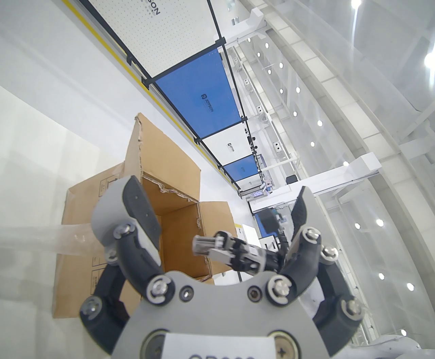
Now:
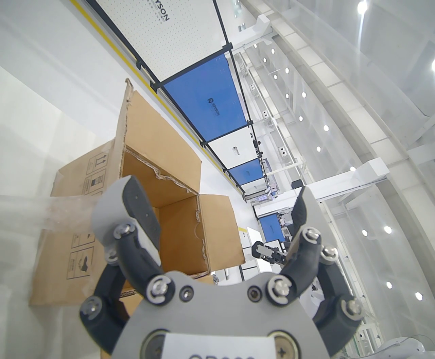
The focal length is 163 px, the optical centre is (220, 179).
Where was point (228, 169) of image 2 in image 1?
[223, 165]
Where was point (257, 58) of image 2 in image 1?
[251, 53]
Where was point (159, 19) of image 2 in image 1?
[149, 13]
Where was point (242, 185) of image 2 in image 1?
[237, 181]
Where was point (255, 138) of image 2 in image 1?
[249, 134]
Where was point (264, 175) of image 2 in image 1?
[259, 171]
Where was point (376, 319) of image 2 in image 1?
[369, 310]
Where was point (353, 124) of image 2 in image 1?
[347, 119]
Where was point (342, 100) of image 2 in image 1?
[335, 96]
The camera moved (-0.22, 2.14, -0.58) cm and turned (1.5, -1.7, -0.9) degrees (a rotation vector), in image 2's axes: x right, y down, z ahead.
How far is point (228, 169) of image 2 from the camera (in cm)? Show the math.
Match in image 1: (223, 165)
Lens distortion: small
With the camera's turn undone = (223, 165) rotated by (-1.5, 1.7, 0.9) degrees = (228, 169)
Disparity in x = 228 - 228 = 0 px, too small to triangulate
Depth ~ 438.1 cm
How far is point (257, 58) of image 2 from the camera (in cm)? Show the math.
Match in image 1: (251, 53)
Lens distortion: too large to triangulate
Depth ~ 754.8 cm
